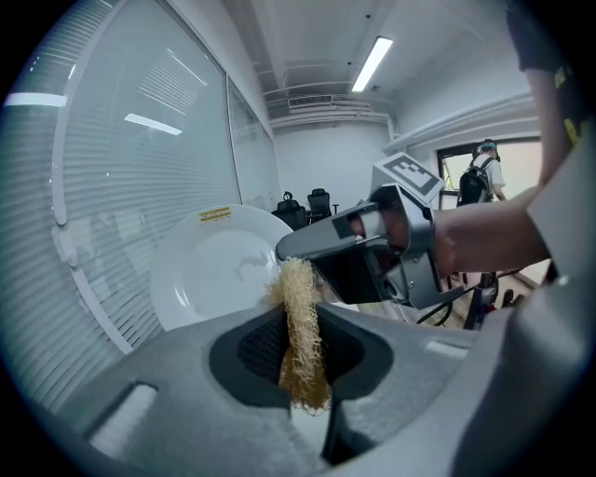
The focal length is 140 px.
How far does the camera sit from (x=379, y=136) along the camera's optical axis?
2855 millimetres

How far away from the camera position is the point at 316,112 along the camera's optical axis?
7.723 feet

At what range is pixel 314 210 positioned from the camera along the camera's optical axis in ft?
10.197

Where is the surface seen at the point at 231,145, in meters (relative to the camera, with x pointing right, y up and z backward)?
(-0.532, 0.725, -0.966)

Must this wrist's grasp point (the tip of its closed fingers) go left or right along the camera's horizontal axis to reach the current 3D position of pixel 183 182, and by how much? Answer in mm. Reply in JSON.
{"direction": "left", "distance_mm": 526}

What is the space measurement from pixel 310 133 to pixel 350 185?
1.581 metres

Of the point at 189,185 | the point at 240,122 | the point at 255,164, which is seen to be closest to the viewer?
the point at 189,185

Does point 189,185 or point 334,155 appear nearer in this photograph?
point 189,185

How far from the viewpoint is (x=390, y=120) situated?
7.804 ft

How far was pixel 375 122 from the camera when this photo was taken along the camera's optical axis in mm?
2764

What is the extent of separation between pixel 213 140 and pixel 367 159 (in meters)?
3.448

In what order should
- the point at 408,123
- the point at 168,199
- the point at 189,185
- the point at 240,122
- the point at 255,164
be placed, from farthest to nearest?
the point at 408,123 > the point at 255,164 > the point at 240,122 > the point at 189,185 > the point at 168,199

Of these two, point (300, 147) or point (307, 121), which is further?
point (300, 147)

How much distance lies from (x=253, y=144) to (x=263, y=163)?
0.375 m

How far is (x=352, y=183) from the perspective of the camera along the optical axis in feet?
10.392

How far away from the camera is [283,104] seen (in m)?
2.346

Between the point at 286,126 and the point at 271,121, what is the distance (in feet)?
1.794

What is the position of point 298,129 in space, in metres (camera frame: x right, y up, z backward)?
(0.024, 2.513, -2.900)

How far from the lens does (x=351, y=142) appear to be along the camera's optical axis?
9.626ft

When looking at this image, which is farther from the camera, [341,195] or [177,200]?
[341,195]

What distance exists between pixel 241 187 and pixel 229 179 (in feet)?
0.611

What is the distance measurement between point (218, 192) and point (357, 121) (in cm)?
381.2

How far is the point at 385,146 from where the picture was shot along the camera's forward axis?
2773mm

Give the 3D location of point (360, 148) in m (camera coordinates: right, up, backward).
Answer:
(1.549, 2.126, -2.962)

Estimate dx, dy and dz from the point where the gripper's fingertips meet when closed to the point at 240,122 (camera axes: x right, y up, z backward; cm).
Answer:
(-58.0, 119.6, -103.2)

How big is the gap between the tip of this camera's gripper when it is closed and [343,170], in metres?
3.558
